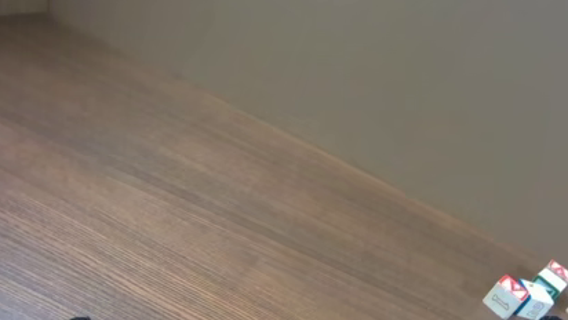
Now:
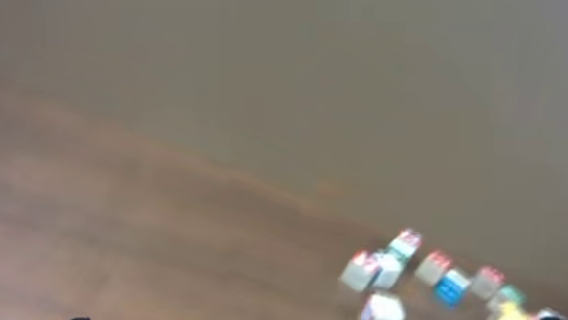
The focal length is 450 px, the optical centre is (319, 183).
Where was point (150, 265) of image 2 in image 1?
[296, 253]
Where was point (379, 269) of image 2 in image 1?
[527, 299]
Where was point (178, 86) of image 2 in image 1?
[330, 85]
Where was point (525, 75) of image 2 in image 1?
out of view
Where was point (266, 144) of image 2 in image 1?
[411, 151]
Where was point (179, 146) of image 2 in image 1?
[323, 145]
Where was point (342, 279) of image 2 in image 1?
[486, 302]
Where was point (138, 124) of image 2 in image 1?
[287, 120]
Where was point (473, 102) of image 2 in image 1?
out of view
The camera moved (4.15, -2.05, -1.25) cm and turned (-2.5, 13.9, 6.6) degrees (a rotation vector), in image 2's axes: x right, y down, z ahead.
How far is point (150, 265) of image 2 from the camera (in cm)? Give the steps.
In image 1: (296, 253)
Lens distortion: small
Corrected for the turn = (296, 253) rotated by (2.5, -13.9, -6.6) degrees = (191, 244)
Parallax in x = 191 − 150 = 41 px
Pixels from centre = 191 − 319 = -128 px
Depth = (focal length × move right − pixels from centre × move ahead) / parallax = (450 × 4.15 − (-128) × (-1.25)) / 41 = (1867.5 − 160) / 41 = 1707.5 / 41 = 41.6 cm
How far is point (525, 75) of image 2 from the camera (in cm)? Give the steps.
In image 1: out of view, so can't triangulate
Depth ≈ 59.7 cm
